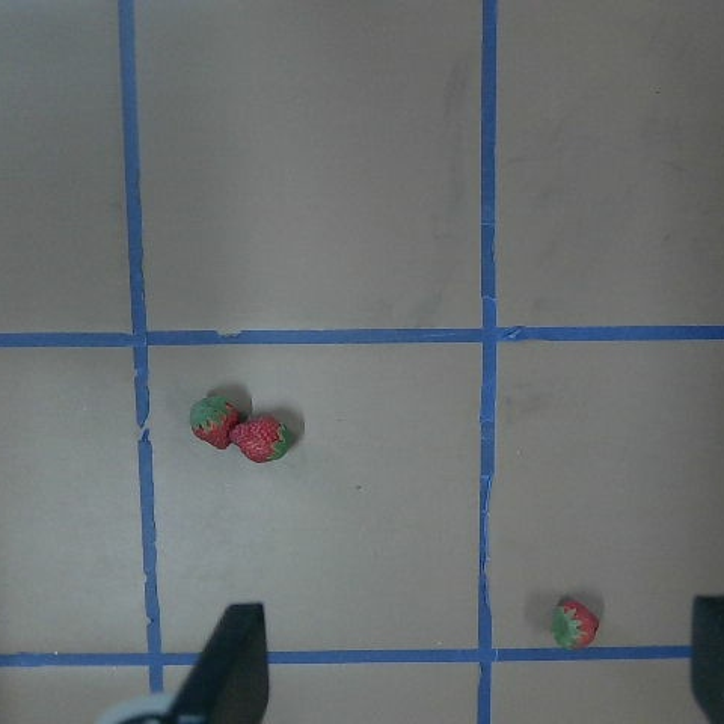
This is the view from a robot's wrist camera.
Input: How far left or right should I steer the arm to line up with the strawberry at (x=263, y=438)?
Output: left by 4.7 inches
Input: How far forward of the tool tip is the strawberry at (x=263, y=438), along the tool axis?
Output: 11.9 inches
